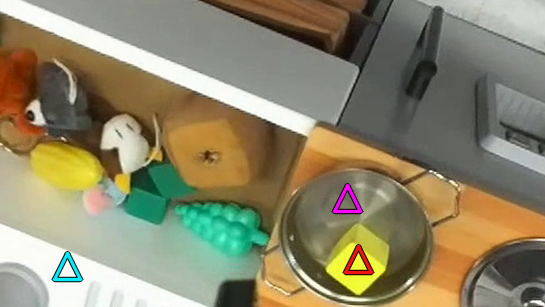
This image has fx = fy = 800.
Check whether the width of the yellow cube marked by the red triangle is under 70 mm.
Yes.

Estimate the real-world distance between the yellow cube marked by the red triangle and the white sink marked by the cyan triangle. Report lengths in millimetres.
223

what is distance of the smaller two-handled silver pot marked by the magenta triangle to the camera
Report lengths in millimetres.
523

